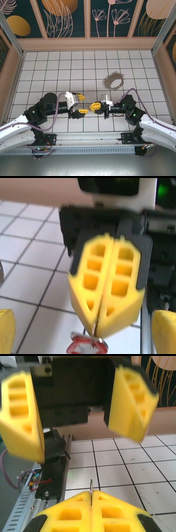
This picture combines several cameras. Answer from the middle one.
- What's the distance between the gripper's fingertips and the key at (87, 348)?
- 0.050 metres
